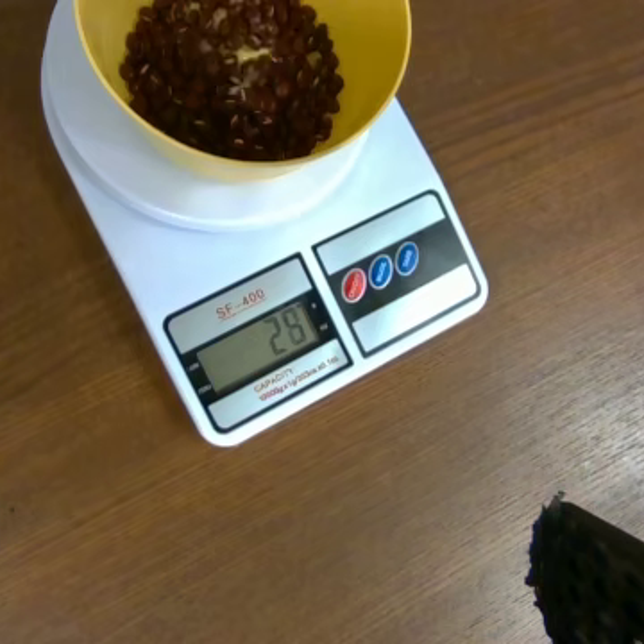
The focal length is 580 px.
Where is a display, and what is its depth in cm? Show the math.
Pixel: (278, 337)
Opposite edges: (206, 372), (310, 320)
Apparent span = sqrt((310 - 206)**2 + (372 - 320)**2) = 116 px
Physical span ~ 5.1 cm
Depth = focal length * physical span / apparent span = 580 * 5.1 / 116 = 25.5 cm
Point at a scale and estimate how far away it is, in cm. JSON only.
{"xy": [297, 274], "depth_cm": 25.8}
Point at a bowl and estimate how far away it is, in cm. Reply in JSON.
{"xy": [369, 59], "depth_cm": 23.4}
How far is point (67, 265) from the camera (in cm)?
26.3
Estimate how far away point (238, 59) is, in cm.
24.0
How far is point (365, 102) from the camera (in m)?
0.226
